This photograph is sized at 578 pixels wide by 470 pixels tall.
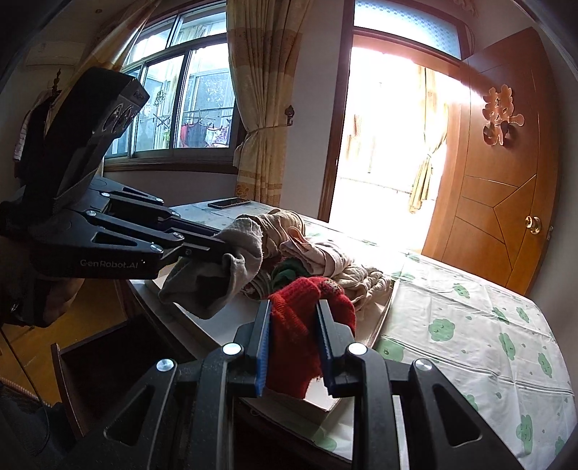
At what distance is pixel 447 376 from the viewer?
0.18 metres

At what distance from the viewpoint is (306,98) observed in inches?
40.79

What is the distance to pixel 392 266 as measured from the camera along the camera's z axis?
0.45m

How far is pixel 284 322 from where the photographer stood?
104 mm

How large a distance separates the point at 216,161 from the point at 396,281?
1232 mm

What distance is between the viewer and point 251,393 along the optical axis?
0.209 ft

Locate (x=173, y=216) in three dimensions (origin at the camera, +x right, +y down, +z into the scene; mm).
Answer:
(-92, -26, 153)

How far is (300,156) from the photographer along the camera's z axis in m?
1.18

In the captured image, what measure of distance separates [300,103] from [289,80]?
162 millimetres

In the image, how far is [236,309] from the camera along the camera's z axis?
26.7cm

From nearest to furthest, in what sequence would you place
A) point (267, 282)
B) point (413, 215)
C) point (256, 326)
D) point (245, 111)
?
point (256, 326), point (267, 282), point (245, 111), point (413, 215)

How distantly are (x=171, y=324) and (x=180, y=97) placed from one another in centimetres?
169.6

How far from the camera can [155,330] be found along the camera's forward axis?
216mm

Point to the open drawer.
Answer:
(90, 365)

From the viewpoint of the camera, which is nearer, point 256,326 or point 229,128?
point 256,326

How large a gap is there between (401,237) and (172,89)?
3054 mm

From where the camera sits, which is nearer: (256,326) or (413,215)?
(256,326)

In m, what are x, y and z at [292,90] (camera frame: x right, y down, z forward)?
(0.003, -0.906, 1.026)
